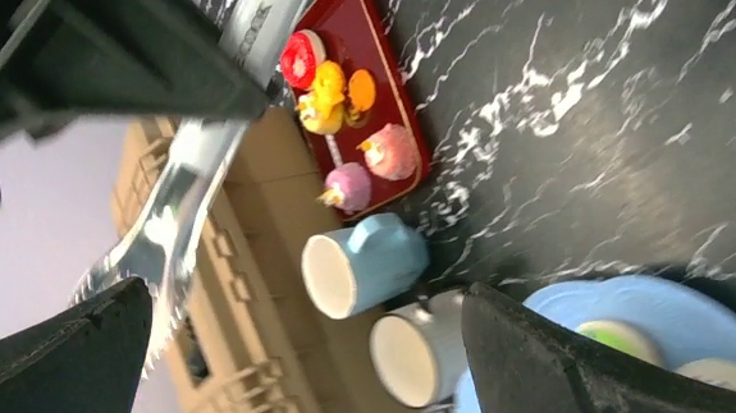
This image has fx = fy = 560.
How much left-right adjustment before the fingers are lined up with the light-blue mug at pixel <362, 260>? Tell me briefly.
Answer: Maybe 4.7 centimeters to the right.
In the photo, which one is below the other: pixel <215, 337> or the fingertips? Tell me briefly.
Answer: Pixel <215, 337> appears below the fingertips in the photo.
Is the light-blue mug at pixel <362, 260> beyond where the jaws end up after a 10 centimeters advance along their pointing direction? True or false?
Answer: True.
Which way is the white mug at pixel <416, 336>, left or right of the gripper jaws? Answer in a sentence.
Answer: The answer is right.
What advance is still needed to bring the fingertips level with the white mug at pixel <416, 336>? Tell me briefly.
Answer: 14.4 centimeters in the pointing direction.
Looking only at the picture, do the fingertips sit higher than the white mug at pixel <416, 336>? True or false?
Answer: True.
